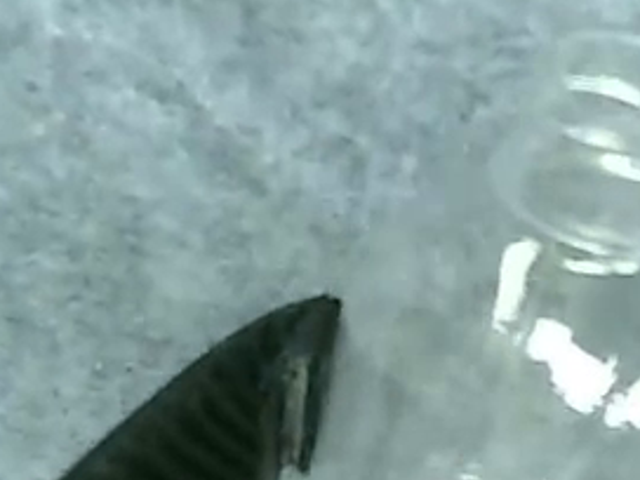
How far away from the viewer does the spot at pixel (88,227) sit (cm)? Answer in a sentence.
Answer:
Along the camera's viewing axis, the spot at pixel (88,227) is 13.7 centimeters out.
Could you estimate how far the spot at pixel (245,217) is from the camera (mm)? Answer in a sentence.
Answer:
The spot at pixel (245,217) sits 131 millimeters from the camera.
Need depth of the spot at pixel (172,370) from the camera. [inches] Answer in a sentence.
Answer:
In this image, the depth of the spot at pixel (172,370) is roughly 5.9 inches.
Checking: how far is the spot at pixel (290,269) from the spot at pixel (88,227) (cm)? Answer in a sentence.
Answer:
A straight line from the spot at pixel (290,269) to the spot at pixel (88,227) would be 2.5 centimeters long.
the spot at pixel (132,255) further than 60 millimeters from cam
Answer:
Yes.
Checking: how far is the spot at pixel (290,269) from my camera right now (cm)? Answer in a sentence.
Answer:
From where the picture was taken, the spot at pixel (290,269) is about 13.4 centimeters away.
